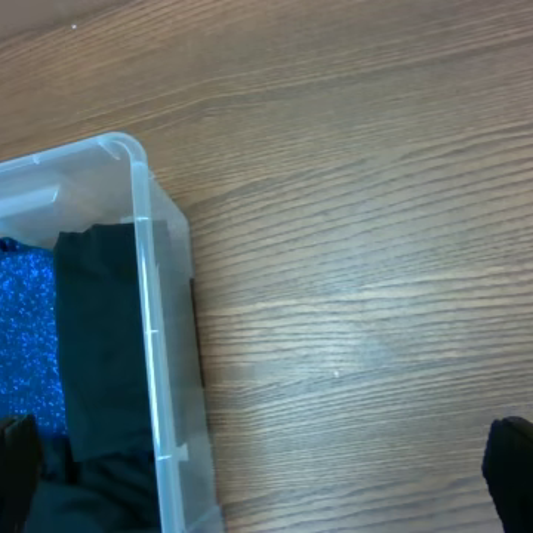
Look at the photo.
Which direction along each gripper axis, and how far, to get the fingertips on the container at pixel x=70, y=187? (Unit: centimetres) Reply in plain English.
In the end effector's own frame, reaching the container at pixel x=70, y=187 takes a move of 16.4 cm to the left, 3.7 cm down and 32.2 cm forward.

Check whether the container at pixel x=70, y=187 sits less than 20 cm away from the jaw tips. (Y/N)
N

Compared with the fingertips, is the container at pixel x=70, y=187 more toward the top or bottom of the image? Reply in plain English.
The container at pixel x=70, y=187 is closer to the top edge than the fingertips.

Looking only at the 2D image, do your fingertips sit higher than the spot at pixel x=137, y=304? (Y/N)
N.

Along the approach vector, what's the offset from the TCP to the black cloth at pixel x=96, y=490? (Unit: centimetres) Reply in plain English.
Along where the gripper points, the separation between its tips and the black cloth at pixel x=96, y=490 is 20.4 cm.

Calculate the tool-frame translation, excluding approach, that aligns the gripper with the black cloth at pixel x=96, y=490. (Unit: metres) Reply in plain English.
The in-plane displacement from the gripper axis to the black cloth at pixel x=96, y=490 amounts to 0.136 m to the left and 0.257 m down.

